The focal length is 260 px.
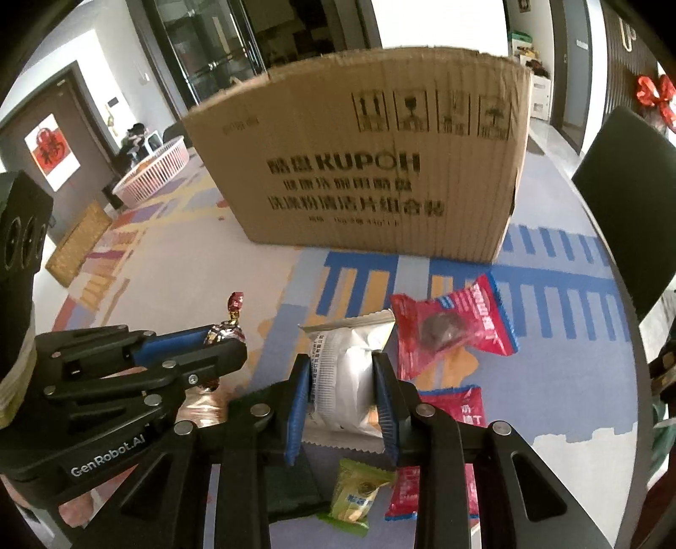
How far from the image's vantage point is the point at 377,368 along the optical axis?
0.100m

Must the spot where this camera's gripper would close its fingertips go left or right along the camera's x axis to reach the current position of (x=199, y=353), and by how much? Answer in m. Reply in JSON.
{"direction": "left", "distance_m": 0.068}

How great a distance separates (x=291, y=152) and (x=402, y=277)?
12.0 cm

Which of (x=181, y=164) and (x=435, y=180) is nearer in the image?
(x=435, y=180)

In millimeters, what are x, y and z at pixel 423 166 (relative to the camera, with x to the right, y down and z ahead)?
(46, -70, 130)

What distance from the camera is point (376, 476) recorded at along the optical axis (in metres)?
0.111

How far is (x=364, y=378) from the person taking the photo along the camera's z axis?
10.1 cm

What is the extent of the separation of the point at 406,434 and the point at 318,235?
0.581 feet

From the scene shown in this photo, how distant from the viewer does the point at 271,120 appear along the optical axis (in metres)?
0.130

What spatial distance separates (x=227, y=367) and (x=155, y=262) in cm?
28.1

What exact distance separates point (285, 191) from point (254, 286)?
9.0cm

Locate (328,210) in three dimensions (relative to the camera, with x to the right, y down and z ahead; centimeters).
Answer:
(-1.0, -5.9, 18.6)

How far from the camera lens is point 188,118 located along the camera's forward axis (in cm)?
13.6

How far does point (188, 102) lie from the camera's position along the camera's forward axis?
51.01 inches

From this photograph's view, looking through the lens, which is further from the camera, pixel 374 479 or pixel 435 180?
pixel 435 180

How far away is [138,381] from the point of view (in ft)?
0.234

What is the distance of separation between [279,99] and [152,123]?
2.310 m

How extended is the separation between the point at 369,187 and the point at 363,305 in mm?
83

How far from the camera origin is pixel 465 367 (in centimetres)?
14.5

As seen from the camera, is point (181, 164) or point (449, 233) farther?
point (181, 164)

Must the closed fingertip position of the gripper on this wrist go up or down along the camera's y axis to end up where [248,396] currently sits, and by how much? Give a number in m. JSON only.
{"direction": "down", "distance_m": 0.037}

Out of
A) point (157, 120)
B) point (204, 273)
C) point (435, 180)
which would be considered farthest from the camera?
point (157, 120)

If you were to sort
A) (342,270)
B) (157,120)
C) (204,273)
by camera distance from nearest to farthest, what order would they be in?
(342,270) → (204,273) → (157,120)

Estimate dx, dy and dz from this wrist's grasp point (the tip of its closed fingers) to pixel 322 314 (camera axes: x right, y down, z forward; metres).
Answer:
(-0.016, -0.019, 0.062)

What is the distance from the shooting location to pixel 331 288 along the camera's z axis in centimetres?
20.3

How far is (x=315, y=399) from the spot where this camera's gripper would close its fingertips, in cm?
3.2

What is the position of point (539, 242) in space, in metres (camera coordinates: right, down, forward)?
(0.179, -0.044, 0.183)
